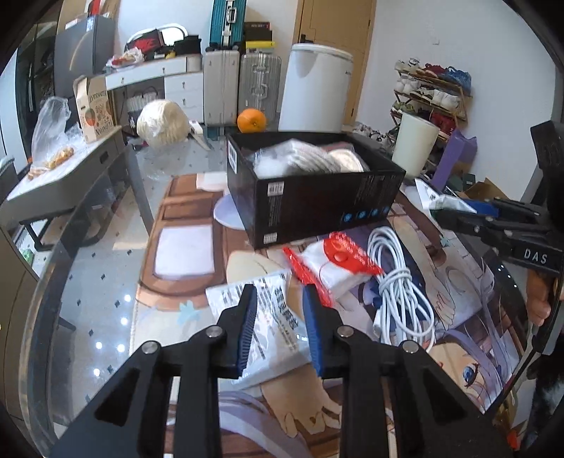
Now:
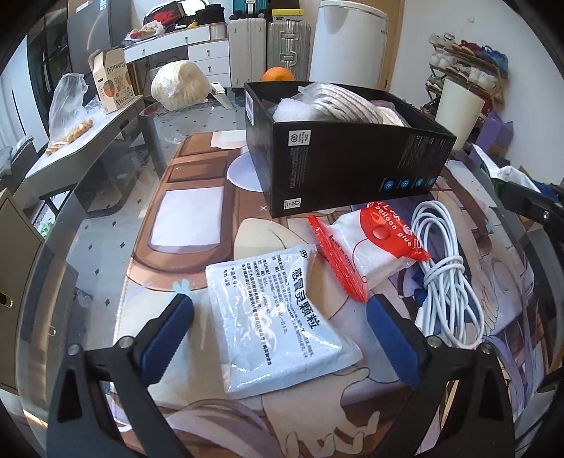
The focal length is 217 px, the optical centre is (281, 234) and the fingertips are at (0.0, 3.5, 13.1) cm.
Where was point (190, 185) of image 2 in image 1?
[182, 223]
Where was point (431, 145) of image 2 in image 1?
[383, 181]
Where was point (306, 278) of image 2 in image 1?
[285, 293]
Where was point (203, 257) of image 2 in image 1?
[201, 282]
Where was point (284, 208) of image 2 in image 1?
[264, 242]
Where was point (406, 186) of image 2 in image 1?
[363, 216]
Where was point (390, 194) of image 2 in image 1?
[349, 225]
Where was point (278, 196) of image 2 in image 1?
[259, 233]
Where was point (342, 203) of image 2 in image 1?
[310, 235]
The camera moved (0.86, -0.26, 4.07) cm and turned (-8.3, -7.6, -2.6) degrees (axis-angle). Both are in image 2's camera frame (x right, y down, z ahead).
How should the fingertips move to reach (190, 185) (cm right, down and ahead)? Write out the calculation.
Match in image 1: (182, 223)
Lens distortion: small
With the camera's turn undone = (182, 223) rotated by (8.3, 7.6, 2.6) degrees = (215, 189)
Shift in x = 215 - 190 = 25 px
Pixels from centre = 215 - 281 = -66 px
Depth = (focal length * move right - pixels from centre * move ahead) / shift = (217 * 0.86 - (-66) * 4.07) / 25 = (186.62 - (-268.62)) / 25 = 455.24 / 25 = 18.2 cm
Right of the camera ≈ -8.2 cm
Down from the camera ≈ -4.4 cm
From the fingertips = (right, down, depth) - fingertips = (-8.2, -4.4, 18.2) - (0.0, 3.5, 13.1) = (-8.2, -7.9, 5.1) cm
Between the fingers? no
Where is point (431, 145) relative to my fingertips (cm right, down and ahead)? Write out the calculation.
Match in image 1: (383, 181)
Lens distortion: too large to triangulate
Depth ≈ 13.9 cm
Right of the camera ≈ 12.7 cm
Down from the camera ≈ -7.5 cm
From the fingertips = (right, down, depth) - fingertips = (12.7, -7.5, 13.9) - (0.0, 3.5, 13.1) = (12.7, -11.0, 0.8) cm
Between the fingers? no
